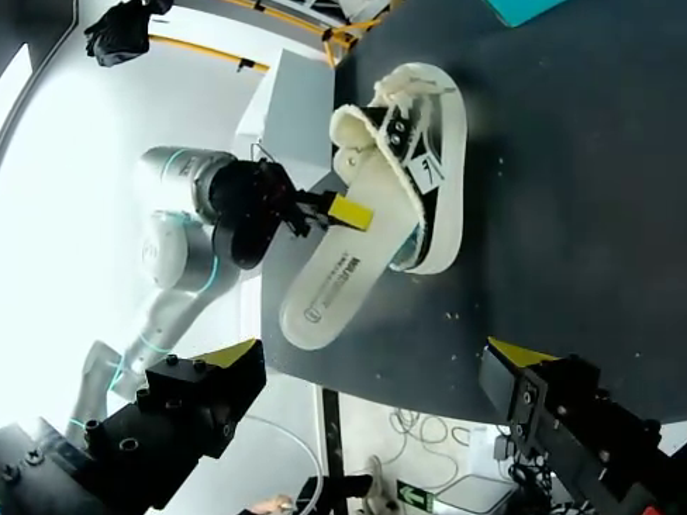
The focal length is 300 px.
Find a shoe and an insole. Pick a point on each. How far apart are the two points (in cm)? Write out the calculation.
Shoe: pixel (416, 117), depth ≈ 27.9 cm
Insole: pixel (334, 283), depth ≈ 26.3 cm
Difference across the image ≈ 18.0 cm
Depth difference = 27.9 − 26.3 = 1.6 cm
Total distance = √(difference across the image² + depth difference²) = √(18.0² + 1.6²) = 18.1 cm
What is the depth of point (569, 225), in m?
0.204
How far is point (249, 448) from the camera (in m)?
1.323
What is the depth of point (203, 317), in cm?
135.3
